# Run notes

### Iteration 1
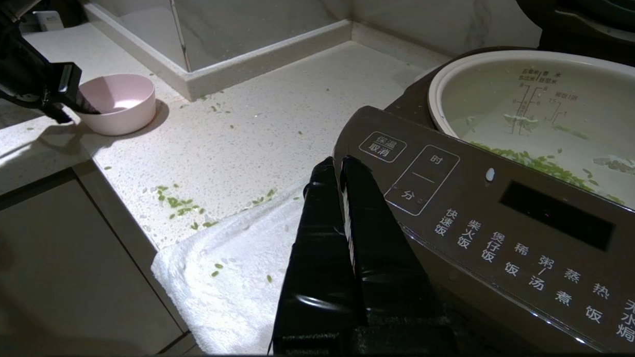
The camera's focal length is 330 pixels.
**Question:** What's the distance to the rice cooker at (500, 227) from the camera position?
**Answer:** about 150 millimeters

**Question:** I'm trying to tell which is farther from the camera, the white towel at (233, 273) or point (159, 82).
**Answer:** point (159, 82)

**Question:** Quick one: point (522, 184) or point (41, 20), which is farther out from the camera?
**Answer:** point (41, 20)

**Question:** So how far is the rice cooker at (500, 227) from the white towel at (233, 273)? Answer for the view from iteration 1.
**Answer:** about 260 millimeters


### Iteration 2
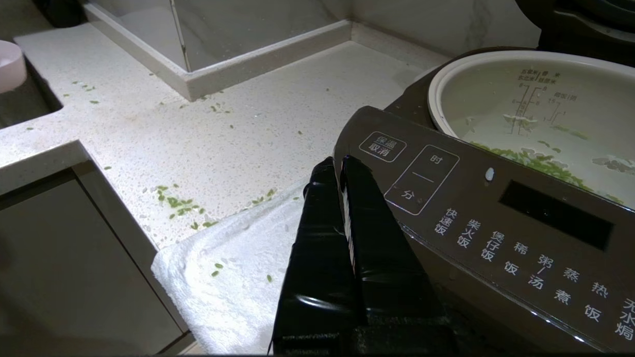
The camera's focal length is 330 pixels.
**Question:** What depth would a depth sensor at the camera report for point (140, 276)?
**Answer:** about 750 millimeters


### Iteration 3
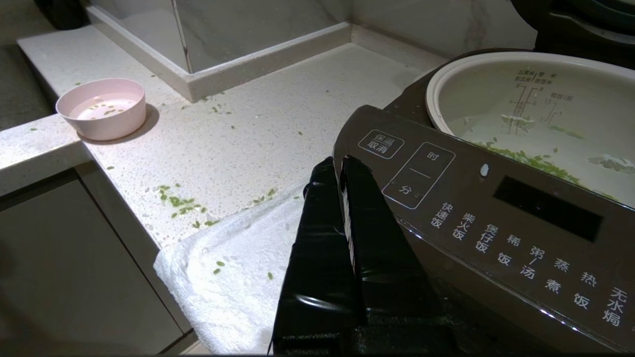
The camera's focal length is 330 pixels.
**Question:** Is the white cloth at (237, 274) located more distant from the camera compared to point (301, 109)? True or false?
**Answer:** false

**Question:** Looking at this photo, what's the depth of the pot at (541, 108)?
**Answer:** about 372 millimeters

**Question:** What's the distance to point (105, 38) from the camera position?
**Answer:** about 764 millimeters

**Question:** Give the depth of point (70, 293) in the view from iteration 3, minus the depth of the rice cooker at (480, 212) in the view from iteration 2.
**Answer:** 487 millimeters

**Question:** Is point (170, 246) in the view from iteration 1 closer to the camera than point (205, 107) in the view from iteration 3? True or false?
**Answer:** true

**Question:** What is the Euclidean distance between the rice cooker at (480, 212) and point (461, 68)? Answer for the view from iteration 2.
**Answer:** about 208 millimeters

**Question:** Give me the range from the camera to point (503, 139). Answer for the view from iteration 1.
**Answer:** about 377 millimeters

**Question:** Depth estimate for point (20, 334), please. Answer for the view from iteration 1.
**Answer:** about 617 millimeters

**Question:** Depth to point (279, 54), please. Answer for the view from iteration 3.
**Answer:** about 665 millimeters

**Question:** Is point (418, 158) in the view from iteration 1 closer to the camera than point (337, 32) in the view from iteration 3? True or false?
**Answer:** true

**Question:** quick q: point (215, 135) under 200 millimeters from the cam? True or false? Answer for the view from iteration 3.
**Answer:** false

